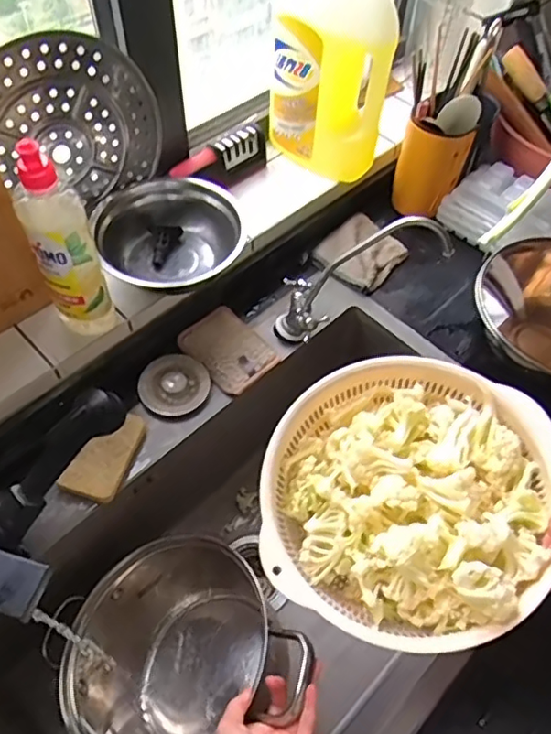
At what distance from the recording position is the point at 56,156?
0.657 metres

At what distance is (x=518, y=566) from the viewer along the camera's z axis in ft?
1.615

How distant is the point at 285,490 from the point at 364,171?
19.23 inches

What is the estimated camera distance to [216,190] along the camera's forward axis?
0.739 metres

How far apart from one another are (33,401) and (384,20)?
1.996 feet

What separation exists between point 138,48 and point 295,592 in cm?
58.2

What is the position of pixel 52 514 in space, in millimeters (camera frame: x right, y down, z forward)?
(-244, 162, 639)

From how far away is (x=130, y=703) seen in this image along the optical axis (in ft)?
2.292

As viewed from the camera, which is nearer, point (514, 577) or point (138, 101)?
point (514, 577)

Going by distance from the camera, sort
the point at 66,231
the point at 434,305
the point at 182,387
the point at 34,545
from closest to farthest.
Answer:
the point at 66,231 < the point at 34,545 < the point at 182,387 < the point at 434,305

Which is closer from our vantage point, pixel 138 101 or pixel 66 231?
pixel 66 231

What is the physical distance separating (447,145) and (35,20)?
0.535 m

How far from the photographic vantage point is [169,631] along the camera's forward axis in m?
0.747

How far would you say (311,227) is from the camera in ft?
2.761

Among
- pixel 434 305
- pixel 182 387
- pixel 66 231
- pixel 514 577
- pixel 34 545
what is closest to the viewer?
pixel 514 577

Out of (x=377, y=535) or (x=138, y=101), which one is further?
(x=138, y=101)

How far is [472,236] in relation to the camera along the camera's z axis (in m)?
0.881

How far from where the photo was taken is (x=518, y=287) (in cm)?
86.2

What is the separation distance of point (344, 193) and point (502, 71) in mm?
322

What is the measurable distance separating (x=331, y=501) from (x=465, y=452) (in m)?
0.134

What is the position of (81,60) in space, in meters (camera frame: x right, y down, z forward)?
(-0.204, -0.321, 0.611)

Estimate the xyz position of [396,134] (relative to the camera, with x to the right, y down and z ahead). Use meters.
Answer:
(0.205, -0.393, 0.984)

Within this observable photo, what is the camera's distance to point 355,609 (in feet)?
1.811
